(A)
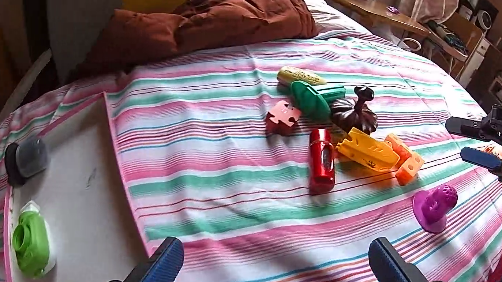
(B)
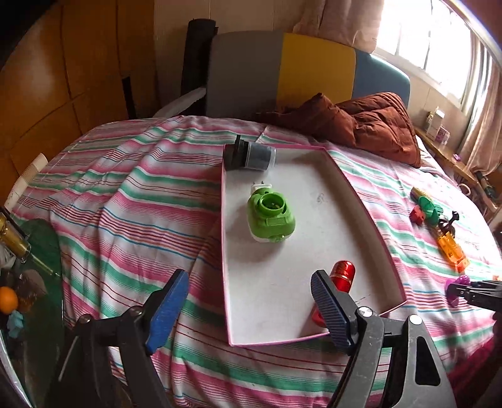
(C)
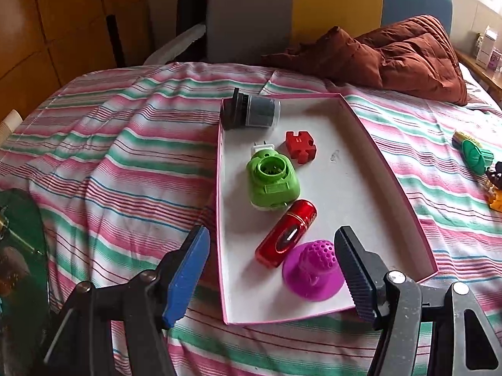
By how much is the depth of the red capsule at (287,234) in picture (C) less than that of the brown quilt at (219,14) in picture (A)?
12.0 centimetres
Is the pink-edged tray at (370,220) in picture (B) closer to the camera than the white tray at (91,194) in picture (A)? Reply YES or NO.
NO
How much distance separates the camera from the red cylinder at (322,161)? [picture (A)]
21.4 centimetres
